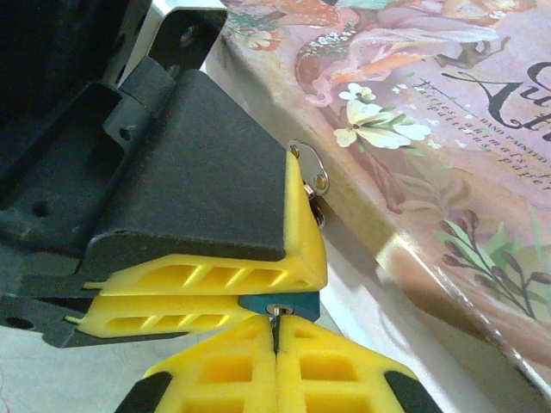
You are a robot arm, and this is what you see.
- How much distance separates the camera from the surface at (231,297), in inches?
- 3.7 in.
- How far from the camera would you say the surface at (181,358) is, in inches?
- 2.7 in.
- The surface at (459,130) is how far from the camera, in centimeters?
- 11.3 cm.
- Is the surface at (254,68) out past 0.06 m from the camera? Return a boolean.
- True
